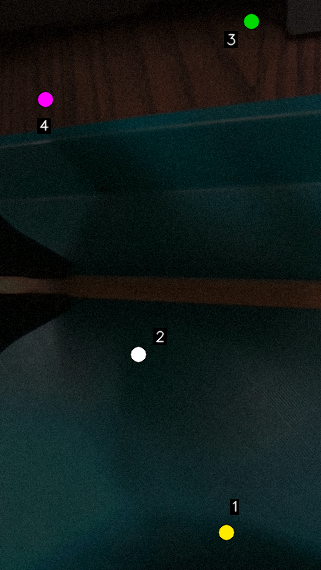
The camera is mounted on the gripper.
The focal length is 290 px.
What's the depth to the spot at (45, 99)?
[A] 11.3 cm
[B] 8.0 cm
A
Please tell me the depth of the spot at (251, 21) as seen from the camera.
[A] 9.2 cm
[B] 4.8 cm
A
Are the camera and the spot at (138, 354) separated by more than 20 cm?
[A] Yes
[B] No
B
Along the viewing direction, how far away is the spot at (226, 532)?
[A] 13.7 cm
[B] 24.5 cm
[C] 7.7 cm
C
